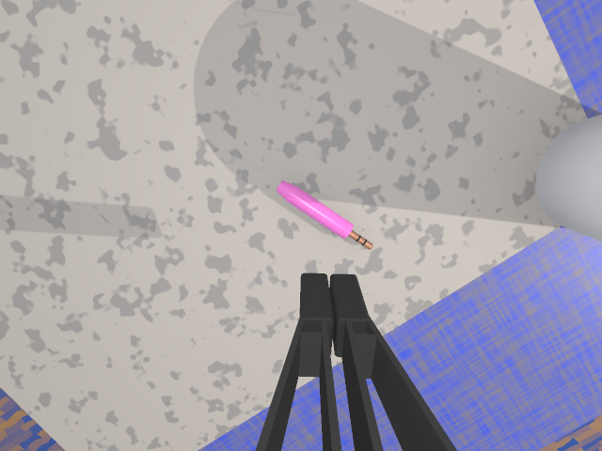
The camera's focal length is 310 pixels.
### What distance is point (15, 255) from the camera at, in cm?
14.8 cm

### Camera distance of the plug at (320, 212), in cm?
14.1 cm

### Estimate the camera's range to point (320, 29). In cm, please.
13.4 cm

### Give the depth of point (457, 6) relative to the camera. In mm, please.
134 mm

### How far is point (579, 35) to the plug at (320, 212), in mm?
140 mm

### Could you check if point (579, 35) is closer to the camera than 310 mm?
Yep

